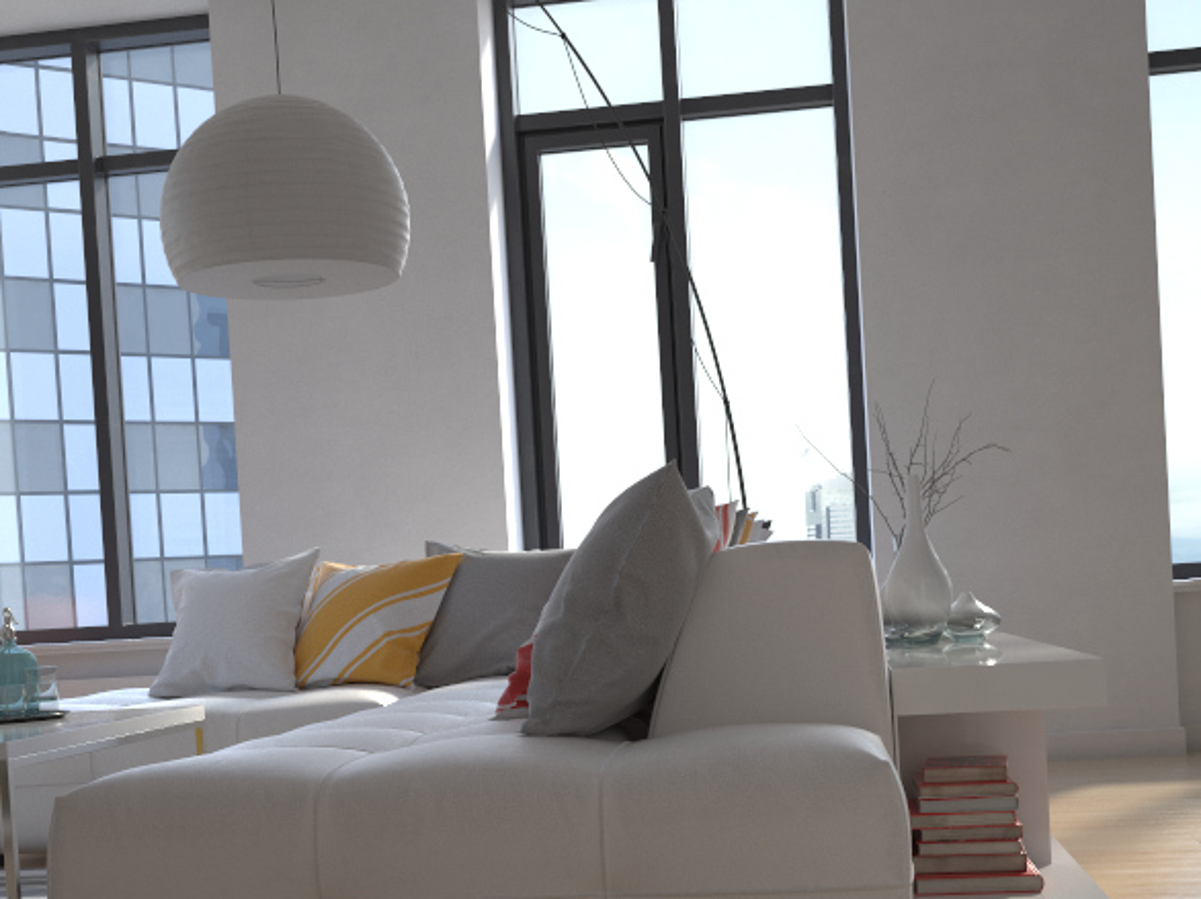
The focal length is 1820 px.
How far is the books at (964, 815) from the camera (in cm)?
342.7
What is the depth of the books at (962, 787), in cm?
342.5
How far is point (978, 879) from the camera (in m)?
3.40
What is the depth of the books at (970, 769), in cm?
343.0
